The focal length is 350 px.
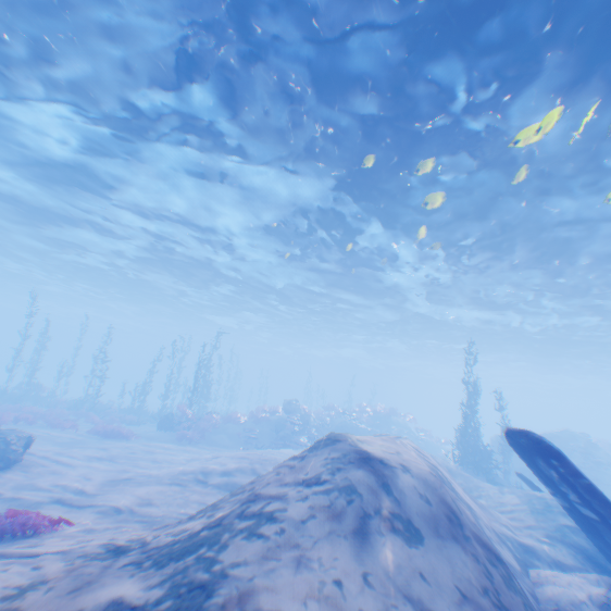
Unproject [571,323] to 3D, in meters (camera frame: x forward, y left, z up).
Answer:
(27.31, -20.94, -1.38)

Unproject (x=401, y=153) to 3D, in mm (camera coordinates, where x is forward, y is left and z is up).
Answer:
(12347, -3452, 5455)

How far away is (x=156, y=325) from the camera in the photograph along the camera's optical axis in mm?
66523

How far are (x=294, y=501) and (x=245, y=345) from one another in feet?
233

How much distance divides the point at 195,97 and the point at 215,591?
42.0 feet

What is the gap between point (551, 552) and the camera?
28.5 feet

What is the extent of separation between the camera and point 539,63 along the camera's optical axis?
28.1 ft

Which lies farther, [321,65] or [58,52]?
[58,52]

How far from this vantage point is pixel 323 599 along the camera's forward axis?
3.25m

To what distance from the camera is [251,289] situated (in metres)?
32.4

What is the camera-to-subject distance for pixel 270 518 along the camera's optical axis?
4266 mm

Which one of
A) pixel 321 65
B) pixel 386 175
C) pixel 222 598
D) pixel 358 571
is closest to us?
pixel 222 598

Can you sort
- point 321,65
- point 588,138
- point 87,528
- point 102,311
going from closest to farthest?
point 87,528 → point 321,65 → point 588,138 → point 102,311

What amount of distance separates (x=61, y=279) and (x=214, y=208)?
3303 cm

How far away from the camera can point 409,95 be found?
10000 millimetres

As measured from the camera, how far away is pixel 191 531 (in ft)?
14.5

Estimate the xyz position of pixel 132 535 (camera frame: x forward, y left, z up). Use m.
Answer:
(5.05, 2.48, -3.28)

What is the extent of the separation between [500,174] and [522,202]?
7.29 ft

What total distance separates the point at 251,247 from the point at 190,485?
1500cm

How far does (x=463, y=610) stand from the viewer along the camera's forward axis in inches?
147

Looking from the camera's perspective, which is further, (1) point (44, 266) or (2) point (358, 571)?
(1) point (44, 266)

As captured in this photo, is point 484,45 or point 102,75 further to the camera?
point 102,75

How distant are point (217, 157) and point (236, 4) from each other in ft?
20.5
